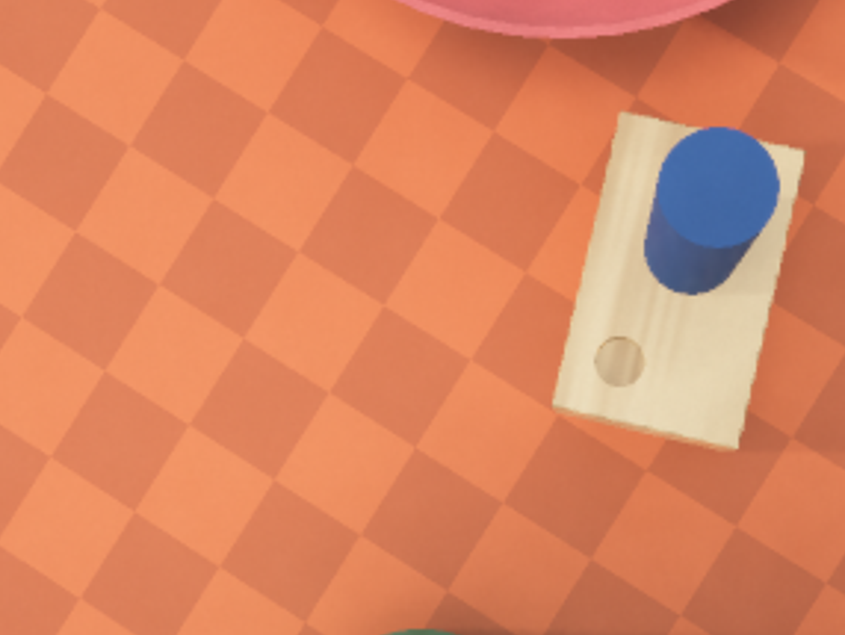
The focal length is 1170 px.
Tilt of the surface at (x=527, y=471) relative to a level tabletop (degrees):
0
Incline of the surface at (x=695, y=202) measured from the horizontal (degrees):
0
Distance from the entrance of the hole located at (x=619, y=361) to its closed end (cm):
0.7
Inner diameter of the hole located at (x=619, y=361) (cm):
1.3
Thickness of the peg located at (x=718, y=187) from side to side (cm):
2.4
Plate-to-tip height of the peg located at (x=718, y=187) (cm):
6.3
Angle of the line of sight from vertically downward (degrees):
11
